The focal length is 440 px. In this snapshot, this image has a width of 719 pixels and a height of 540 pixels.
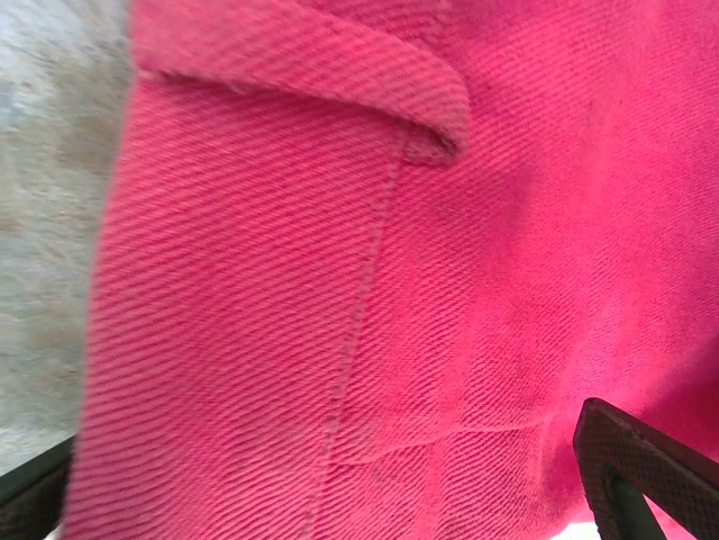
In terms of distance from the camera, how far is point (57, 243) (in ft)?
0.249

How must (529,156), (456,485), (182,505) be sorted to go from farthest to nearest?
(456,485) > (529,156) > (182,505)

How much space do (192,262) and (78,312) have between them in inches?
1.42

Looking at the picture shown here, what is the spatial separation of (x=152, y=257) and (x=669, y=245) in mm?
164

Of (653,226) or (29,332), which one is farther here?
(653,226)

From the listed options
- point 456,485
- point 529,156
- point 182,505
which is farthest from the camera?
point 456,485

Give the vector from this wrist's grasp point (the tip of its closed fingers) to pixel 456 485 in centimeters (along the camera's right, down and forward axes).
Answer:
(2.7, 2.8, 3.2)

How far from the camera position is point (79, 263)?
0.079 m

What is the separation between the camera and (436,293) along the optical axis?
0.325 feet

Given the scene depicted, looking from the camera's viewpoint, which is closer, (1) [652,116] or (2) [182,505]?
(2) [182,505]

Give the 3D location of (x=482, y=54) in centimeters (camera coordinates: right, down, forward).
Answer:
(2.5, -4.5, 8.9)

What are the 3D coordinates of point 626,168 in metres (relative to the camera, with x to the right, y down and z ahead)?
(0.079, -0.031, 0.128)

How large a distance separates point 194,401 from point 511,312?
0.083 meters

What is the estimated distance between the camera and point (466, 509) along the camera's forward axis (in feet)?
0.422

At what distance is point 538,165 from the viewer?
0.344 feet

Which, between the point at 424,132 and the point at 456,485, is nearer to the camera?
the point at 424,132

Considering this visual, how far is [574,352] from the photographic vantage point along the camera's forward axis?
0.456 feet

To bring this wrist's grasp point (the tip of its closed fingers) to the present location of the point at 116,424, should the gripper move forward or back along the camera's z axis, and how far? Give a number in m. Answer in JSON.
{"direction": "back", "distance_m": 0.028}

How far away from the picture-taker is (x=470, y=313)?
108 millimetres

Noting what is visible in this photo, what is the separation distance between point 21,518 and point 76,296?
0.119 feet

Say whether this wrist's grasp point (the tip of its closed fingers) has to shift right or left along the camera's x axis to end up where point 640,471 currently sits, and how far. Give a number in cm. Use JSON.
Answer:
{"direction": "right", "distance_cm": 4.6}

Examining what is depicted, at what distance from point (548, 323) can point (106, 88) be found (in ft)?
0.394

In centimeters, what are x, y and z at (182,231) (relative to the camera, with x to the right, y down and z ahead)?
(-2.4, -0.6, 6.1)

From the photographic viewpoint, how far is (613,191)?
0.423 feet

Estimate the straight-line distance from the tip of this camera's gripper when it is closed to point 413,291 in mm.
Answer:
31

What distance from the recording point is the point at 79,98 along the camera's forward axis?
0.225ft

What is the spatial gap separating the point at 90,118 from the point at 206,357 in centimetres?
4.3
